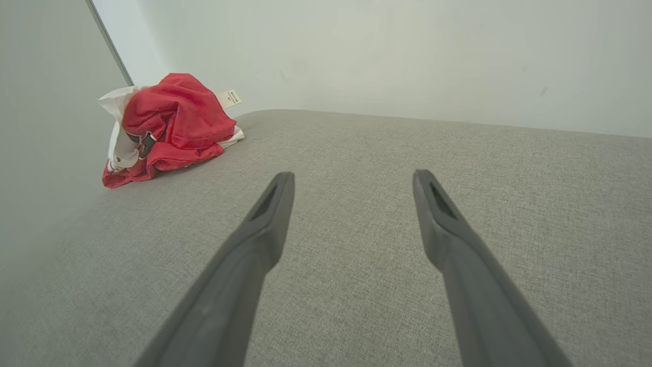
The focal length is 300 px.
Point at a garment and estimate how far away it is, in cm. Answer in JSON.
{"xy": [174, 132], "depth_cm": 39.4}
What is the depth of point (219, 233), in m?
0.277
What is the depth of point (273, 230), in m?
0.086
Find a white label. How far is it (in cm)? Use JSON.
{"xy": [227, 96], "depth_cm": 45.7}
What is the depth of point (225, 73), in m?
0.864
